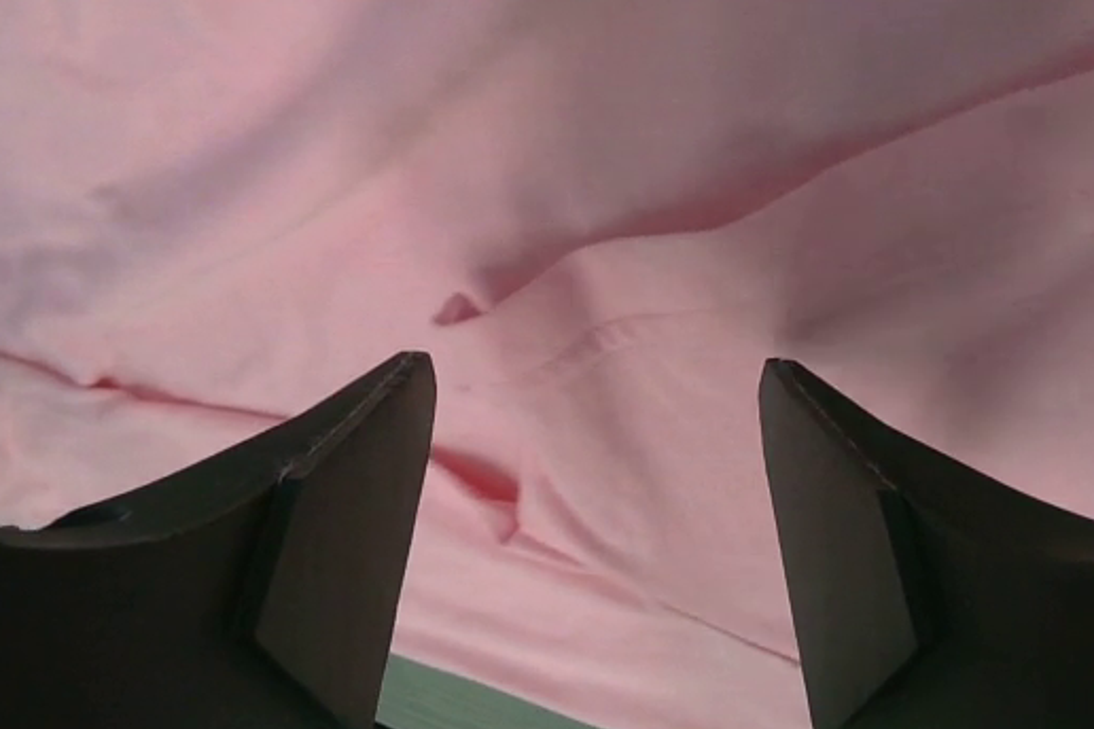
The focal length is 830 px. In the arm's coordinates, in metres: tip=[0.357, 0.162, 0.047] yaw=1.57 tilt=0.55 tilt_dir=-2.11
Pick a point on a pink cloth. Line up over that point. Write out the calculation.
Pink cloth: at (607, 87)
Where the gripper would land: (661, 287)
Gap right in the picture ~ -0.012 m
Gap up in the picture ~ 0.041 m
Picture right, in the arm's axes = (cos(yaw), sin(yaw)) = (cos(1.57), sin(1.57)) = (0.001, 1.000)
Picture up, in the arm's axes = (-sin(yaw), cos(yaw)) = (-1.000, 0.001)
Move = gap right * picture right + gap up * picture up = -0.012 * (0.001, 1.000) + 0.041 * (-1.000, 0.001) = (-0.041, -0.012) m
New position = tip + move = (0.357, 0.162) + (-0.041, -0.012) = (0.316, 0.150) m
Length of the move = sqrt((-0.041)**2 + (-0.012)**2) = 0.043 m
Lined up before the move (within 0.02 m)? 0.043 >= 0.02, so no
